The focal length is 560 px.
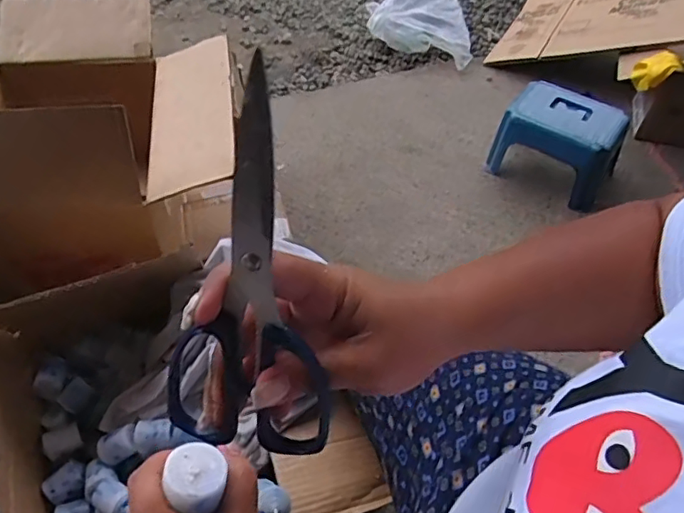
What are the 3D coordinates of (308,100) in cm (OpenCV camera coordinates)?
(-10.0, -47.1, 169.3)

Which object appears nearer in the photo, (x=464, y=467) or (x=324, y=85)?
(x=464, y=467)

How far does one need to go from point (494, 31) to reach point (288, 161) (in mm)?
922

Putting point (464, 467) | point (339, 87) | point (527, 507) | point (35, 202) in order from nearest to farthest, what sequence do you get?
1. point (527, 507)
2. point (464, 467)
3. point (35, 202)
4. point (339, 87)

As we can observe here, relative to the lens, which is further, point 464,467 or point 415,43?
point 415,43

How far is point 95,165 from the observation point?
72.1 cm

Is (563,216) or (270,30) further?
(270,30)

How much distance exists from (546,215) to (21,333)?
3.810ft

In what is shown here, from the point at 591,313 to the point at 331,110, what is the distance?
1432 mm

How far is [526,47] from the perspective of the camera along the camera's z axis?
1.748 meters

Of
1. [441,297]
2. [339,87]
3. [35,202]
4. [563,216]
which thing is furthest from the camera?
[339,87]

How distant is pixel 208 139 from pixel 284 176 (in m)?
0.700

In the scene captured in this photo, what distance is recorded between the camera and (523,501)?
25.7 cm

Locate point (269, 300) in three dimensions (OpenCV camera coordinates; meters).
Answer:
(-0.031, 0.019, 0.238)

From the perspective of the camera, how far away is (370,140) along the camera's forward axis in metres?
1.605

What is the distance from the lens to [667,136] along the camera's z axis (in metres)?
1.536

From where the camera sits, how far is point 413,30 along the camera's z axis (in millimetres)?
1739

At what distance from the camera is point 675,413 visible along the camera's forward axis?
21.7cm

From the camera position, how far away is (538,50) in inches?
67.22

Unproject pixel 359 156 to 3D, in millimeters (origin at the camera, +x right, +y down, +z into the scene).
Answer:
(49, -279, 1570)

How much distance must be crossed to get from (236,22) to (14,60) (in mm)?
1102

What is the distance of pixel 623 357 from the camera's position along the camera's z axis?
253mm

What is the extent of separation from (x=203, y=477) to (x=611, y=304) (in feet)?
0.819
